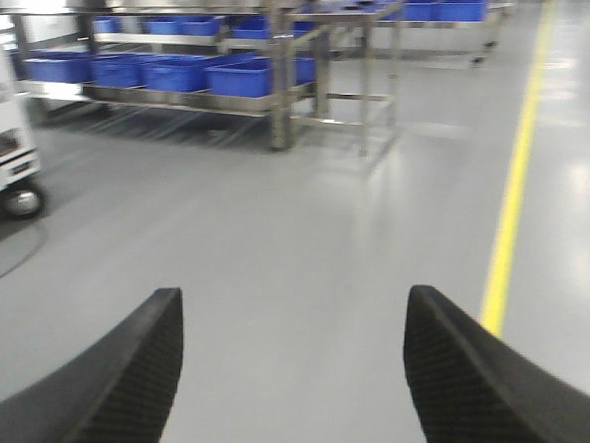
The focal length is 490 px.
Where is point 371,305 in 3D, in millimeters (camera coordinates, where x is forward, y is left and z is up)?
(1701, -260, -288)

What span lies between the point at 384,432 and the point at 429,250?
86.6 centimetres

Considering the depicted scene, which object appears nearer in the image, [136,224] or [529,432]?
[529,432]

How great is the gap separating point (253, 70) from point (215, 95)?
29.5cm

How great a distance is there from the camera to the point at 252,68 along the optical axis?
3043 mm

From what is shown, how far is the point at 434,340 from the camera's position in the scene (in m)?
0.10

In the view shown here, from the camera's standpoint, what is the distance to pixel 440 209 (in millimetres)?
2261

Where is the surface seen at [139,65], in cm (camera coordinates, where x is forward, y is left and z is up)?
(313.3, 100.1, 100.4)

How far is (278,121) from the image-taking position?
294.5 centimetres

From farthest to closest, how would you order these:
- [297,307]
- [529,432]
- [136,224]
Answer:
[136,224], [297,307], [529,432]

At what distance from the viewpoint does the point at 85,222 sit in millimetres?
2359

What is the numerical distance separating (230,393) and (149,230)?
1.07 metres

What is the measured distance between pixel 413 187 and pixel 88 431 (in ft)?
8.20

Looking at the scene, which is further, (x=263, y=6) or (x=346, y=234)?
(x=263, y=6)

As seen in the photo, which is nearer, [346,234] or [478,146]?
[346,234]

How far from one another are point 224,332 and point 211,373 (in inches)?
6.82

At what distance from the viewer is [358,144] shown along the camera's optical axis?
3.04 meters

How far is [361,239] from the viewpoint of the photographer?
2075 mm

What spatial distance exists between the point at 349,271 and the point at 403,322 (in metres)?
0.33

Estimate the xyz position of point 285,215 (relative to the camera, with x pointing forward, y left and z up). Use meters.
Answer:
(2.305, 0.044, 0.030)

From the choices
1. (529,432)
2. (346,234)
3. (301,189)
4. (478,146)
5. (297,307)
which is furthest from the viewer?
(478,146)

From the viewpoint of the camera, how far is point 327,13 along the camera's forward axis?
2.59 metres

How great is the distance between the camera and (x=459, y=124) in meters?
3.23
